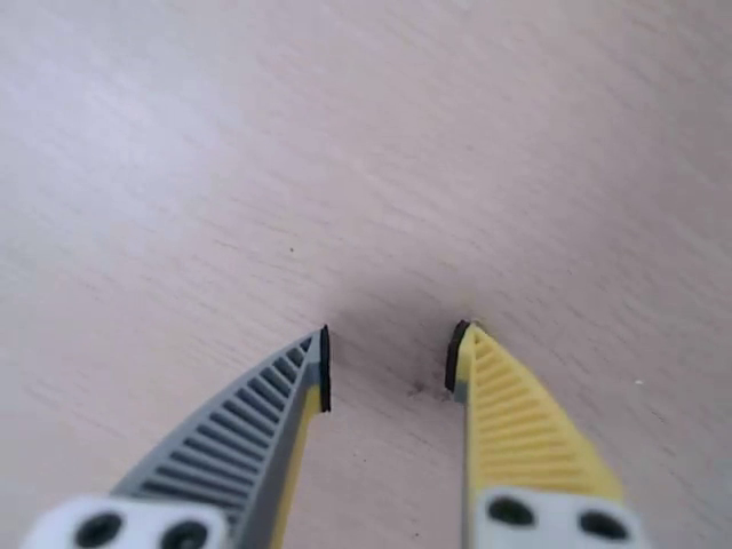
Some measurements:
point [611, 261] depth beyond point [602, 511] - 1.7 inches
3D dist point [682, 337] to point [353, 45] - 3.9 inches
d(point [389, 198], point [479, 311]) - 1.4 inches
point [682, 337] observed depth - 4.8 inches
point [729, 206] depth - 4.3 inches
